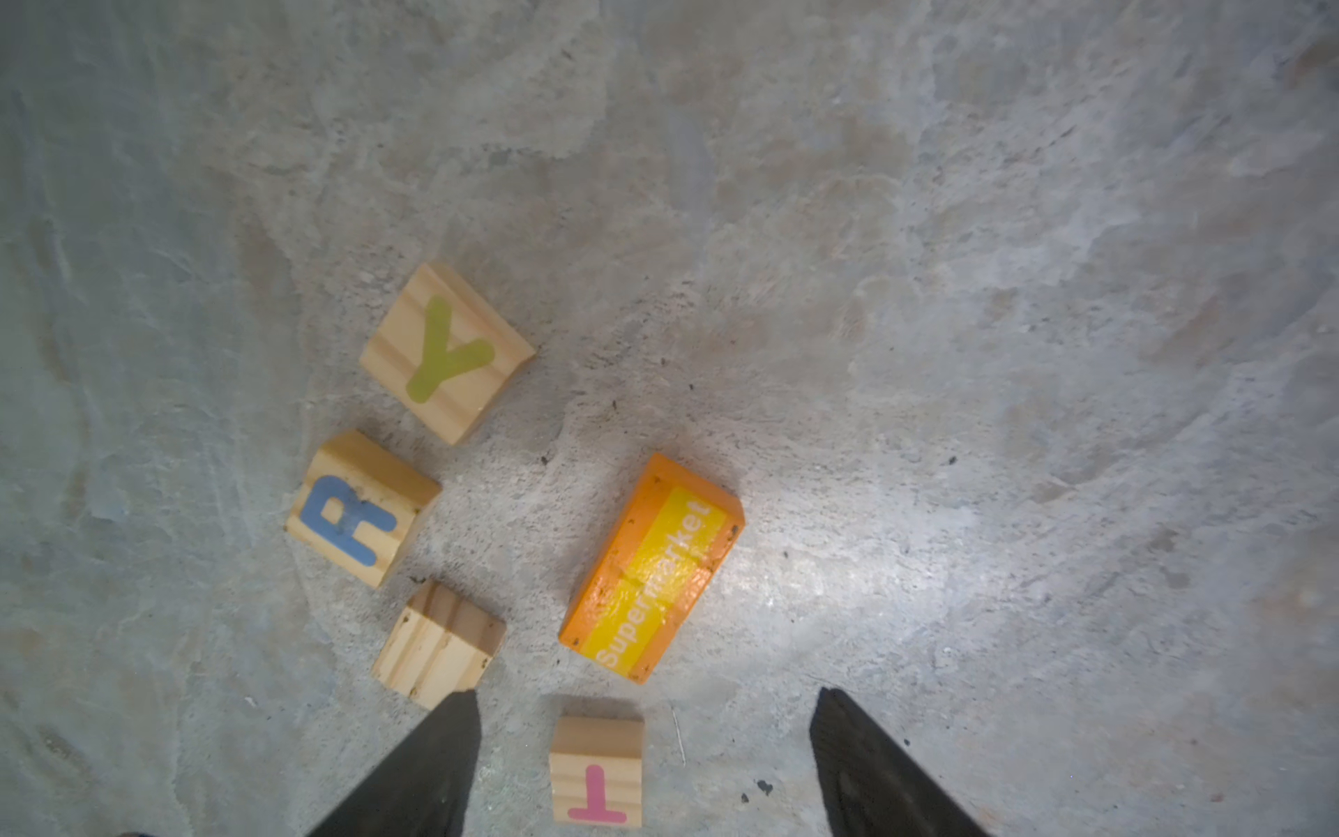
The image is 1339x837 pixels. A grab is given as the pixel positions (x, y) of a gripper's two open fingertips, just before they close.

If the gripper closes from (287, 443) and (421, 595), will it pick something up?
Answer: No

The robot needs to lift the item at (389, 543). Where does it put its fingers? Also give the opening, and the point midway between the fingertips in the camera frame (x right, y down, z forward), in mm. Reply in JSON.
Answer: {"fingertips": [[295, 448], [454, 552]], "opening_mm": 53, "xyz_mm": [-80, 15, 139]}

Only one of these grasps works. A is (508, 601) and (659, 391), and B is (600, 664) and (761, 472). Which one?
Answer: B

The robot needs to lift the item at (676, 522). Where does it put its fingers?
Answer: [[570, 518], [725, 602]]

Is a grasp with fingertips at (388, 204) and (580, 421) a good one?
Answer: Yes

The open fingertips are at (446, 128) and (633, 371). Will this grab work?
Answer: No

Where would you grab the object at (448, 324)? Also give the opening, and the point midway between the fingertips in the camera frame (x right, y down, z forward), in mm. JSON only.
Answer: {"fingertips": [[379, 275], [538, 426]], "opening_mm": 53, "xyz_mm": [-49, -23, 124]}

